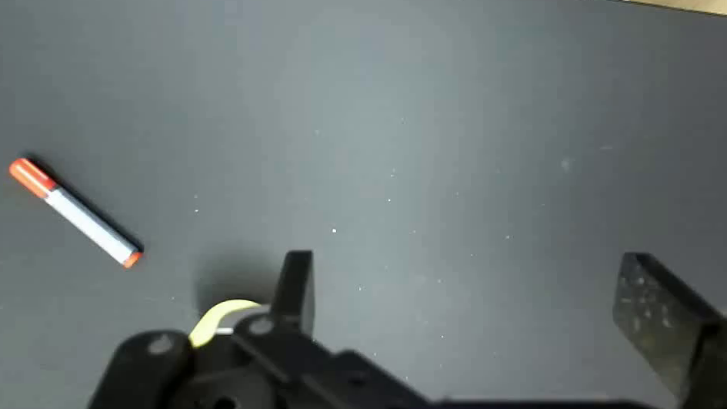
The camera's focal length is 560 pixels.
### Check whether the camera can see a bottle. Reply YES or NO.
NO.

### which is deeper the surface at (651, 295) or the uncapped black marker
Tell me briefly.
I'd need a view that shows the uncapped black marker, and this one doesn't.

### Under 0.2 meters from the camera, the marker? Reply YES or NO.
NO.

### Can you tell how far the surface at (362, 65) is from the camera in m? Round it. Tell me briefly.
The camera sees the surface at (362, 65) at a depth of 0.43 meters.

